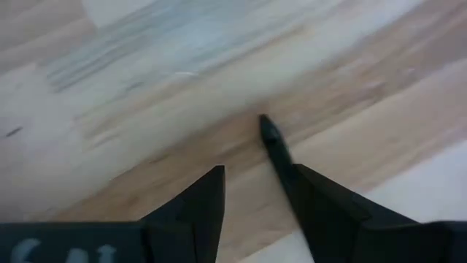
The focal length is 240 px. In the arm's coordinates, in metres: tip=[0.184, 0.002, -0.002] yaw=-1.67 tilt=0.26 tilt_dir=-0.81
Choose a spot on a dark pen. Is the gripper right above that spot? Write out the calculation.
Dark pen: pixel (277, 149)
Where the gripper would land: (252, 167)
Gap right in the picture: about 0.013 m
Gap up in the picture: about 0.009 m
Picture right, in the arm's axes = (cos(yaw), sin(yaw)) = (cos(-1.67), sin(-1.67)) = (-0.099, -0.995)
Picture up, in the arm's axes = (-sin(yaw), cos(yaw)) = (0.995, -0.099)
Move = gap right * picture right + gap up * picture up = 0.013 * (-0.099, -0.995) + 0.009 * (0.995, -0.099) = (0.008, -0.014) m
Target = tip + move = (0.184, 0.002) + (0.008, -0.014) = (0.192, -0.012) m
Distance to move = sqrt(0.008^2 + (-0.014)^2) = 0.016 m
Lined up (within 0.02 m)? 0.016 < 0.02, so yes
